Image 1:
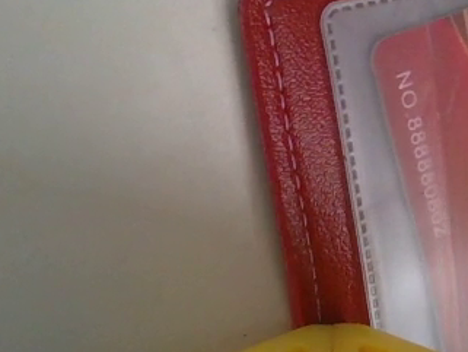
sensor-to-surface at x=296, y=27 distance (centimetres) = 7.2
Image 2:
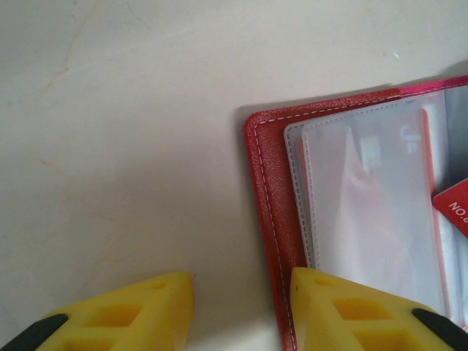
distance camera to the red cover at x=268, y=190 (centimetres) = 9.0
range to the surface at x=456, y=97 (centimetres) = 10.2
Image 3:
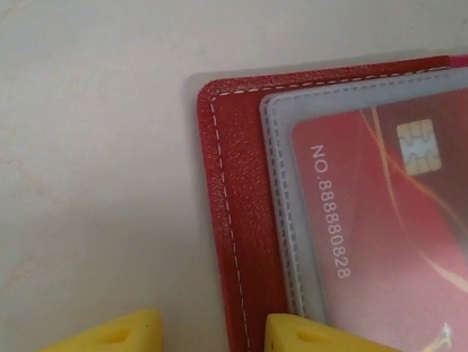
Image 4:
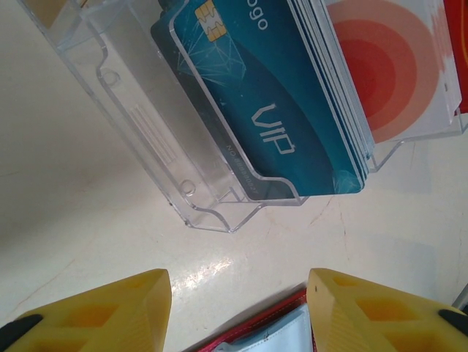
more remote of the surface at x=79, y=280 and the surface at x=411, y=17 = surface at x=79, y=280
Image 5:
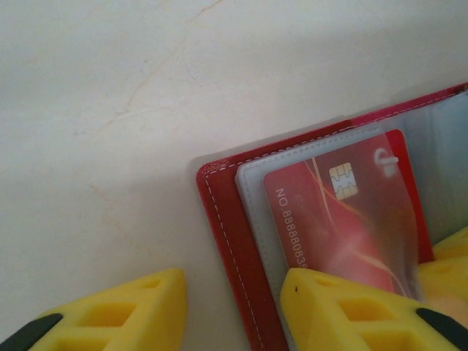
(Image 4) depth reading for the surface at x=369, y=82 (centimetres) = 10.6
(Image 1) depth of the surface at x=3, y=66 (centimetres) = 6.7
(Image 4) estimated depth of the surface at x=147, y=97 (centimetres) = 13.4
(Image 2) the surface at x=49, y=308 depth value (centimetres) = 8.4
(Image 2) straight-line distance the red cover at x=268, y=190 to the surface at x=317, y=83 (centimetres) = 3.9
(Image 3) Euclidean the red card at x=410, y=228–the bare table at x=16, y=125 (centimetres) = 8.4
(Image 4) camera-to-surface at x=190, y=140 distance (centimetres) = 14.8
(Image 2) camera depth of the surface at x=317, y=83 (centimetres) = 9.4
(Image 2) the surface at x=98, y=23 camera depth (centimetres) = 7.7
